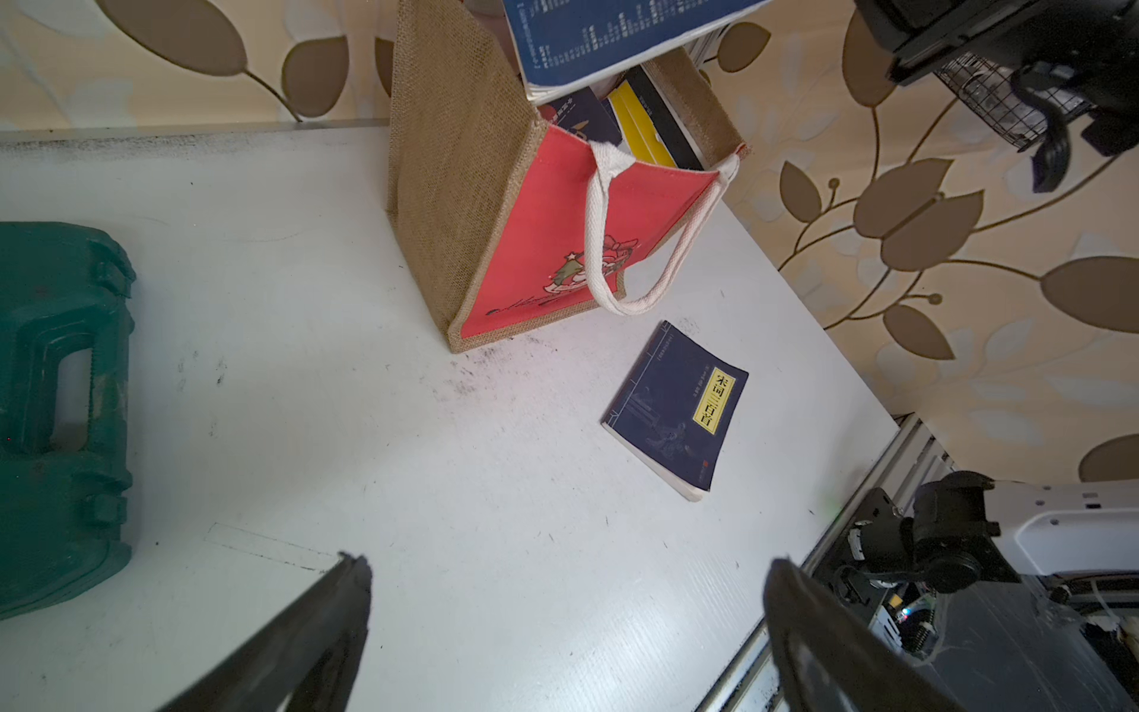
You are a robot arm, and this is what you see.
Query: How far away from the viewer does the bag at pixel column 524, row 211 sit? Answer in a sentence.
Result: Its depth is about 28.5cm.
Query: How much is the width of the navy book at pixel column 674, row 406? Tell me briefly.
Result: 13.2cm
